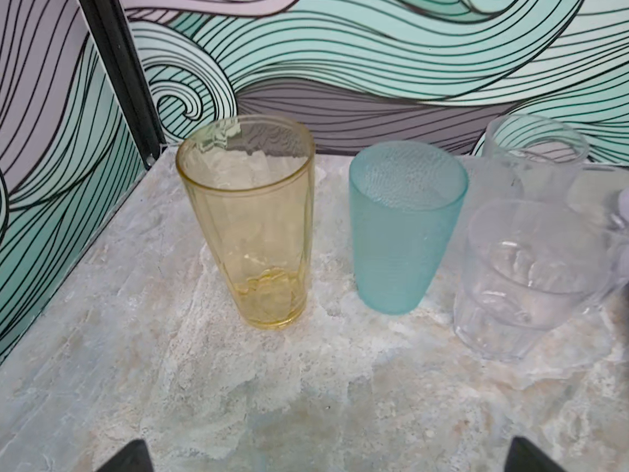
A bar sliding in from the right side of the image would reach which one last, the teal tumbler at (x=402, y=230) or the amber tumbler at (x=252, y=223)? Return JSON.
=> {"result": "the amber tumbler"}
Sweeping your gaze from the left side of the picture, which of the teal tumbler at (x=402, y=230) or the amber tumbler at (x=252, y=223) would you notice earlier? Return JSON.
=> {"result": "the amber tumbler"}
